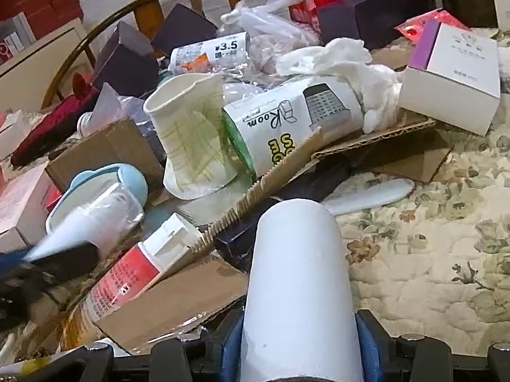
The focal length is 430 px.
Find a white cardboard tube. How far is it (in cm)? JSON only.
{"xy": [300, 360], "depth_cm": 9.8}
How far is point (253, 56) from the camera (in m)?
0.399
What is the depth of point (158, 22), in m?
1.364
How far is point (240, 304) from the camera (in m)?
0.164
